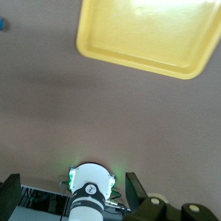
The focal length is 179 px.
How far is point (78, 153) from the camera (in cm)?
69.0
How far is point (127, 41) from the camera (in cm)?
47.3
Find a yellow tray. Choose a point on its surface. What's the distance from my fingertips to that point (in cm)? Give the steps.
Where the fingertips would meet: at (73, 176), depth ≈ 16.4 cm
Yellow tray: at (153, 32), depth ≈ 45.2 cm
Forward = object depth − fingertip depth = 45.2 − 16.4 = 28.8 cm
Right of the fingertips ≈ 18.6 cm
Down from the fingertips ≈ -26.1 cm
Distance = √(forward² + right² + down²) = √(28.8² + 18.6² + (-26.1)²) = 43.1 cm
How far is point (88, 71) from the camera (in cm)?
52.9
